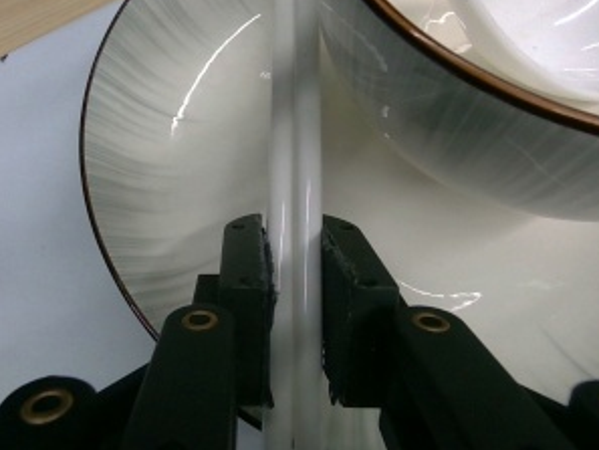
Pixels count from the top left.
(1) Depth of the surface at (91,148) from the viewer? Roughly is fine.
Solution: 11 centimeters
(2) How far from the camera would you say the saucer at (166,184) is? Roughly is fine.
Solution: 12 centimeters
(3) Can you tell how far the surface at (561,410) is from the camera? Roughly is fine.
Solution: 6 centimeters
